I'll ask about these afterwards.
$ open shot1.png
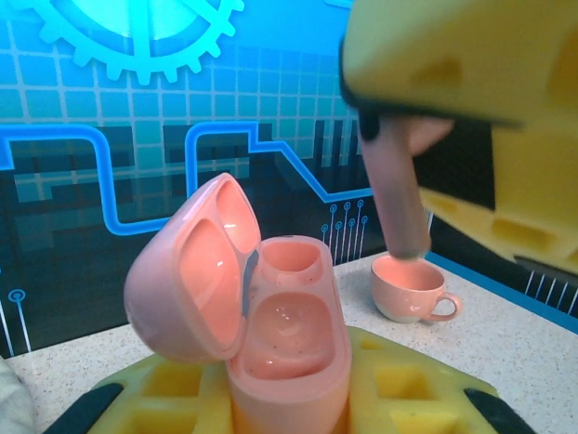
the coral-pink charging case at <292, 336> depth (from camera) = 6.7 cm
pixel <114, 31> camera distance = 42.6 cm
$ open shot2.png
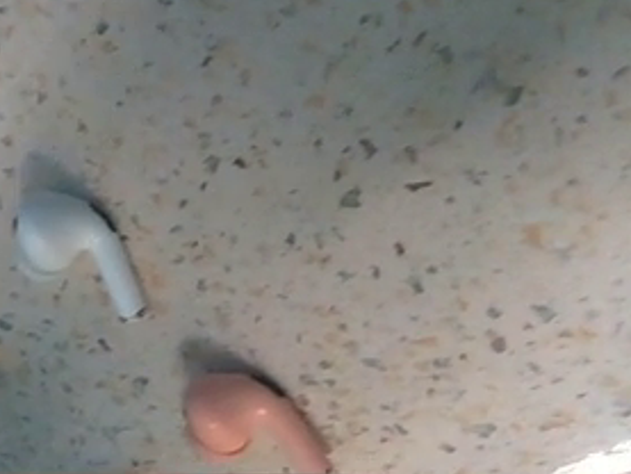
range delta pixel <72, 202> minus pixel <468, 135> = 3.0 cm
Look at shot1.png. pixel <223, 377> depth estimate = 6.4 cm
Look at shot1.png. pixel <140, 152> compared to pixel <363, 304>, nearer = pixel <140, 152>
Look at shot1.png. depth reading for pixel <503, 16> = 2.8 cm
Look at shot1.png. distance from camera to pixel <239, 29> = 50.8 cm
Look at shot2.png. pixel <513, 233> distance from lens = 14.7 cm
